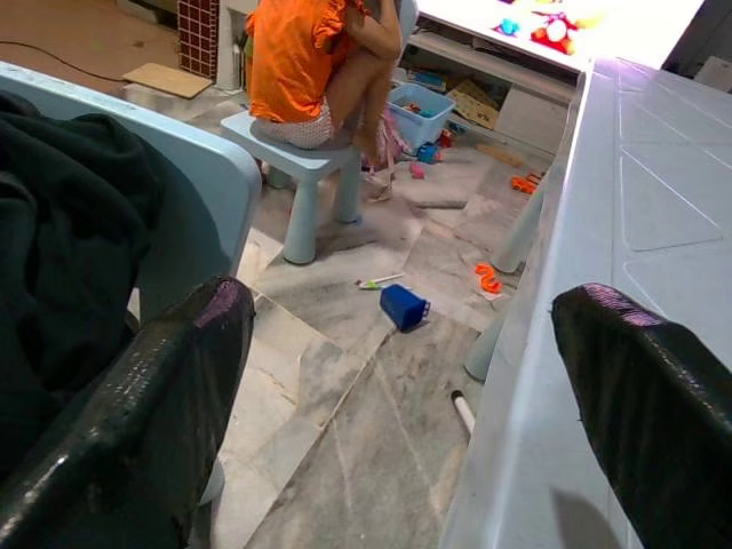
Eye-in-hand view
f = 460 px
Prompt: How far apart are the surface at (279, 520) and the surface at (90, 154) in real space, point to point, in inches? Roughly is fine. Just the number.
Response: 27

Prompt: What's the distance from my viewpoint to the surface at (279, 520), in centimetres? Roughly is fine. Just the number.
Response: 79

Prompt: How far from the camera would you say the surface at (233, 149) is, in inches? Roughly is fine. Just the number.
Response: 15

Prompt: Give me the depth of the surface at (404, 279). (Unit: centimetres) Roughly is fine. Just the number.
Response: 127

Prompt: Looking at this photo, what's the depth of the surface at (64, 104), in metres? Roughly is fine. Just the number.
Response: 0.37

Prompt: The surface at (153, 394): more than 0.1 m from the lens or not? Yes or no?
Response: No.

